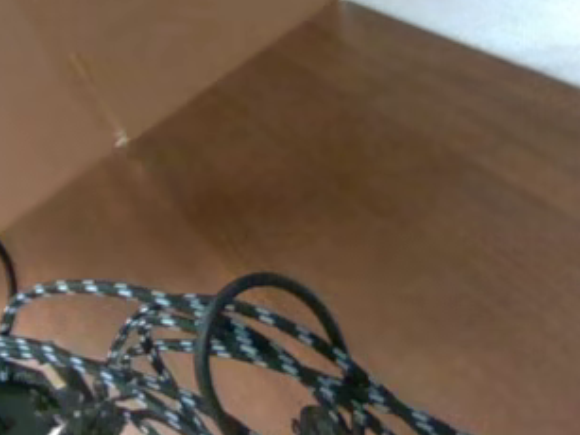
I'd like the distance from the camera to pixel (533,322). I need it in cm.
About 55 centimetres.
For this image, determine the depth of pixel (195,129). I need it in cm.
About 88 centimetres.
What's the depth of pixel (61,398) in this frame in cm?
About 20 centimetres.
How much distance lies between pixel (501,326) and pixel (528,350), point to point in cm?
About 3 centimetres.
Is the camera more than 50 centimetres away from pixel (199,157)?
Yes.
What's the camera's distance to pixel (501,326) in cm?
About 56 centimetres.
